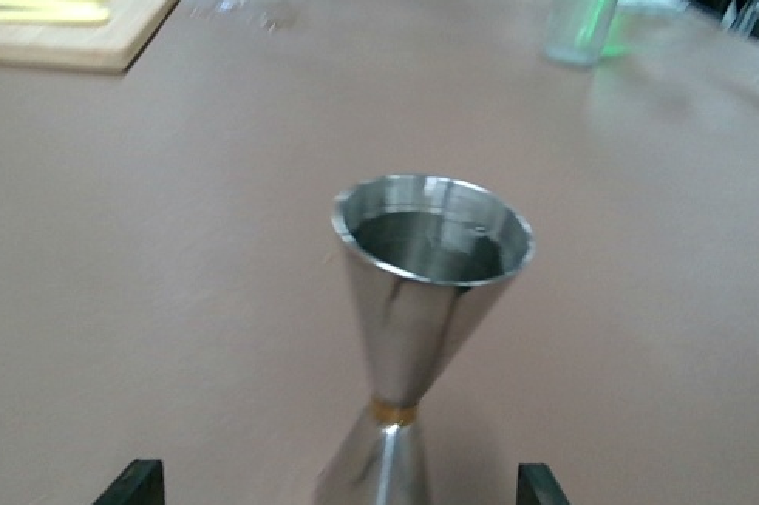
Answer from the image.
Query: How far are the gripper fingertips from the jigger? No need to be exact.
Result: About 5 centimetres.
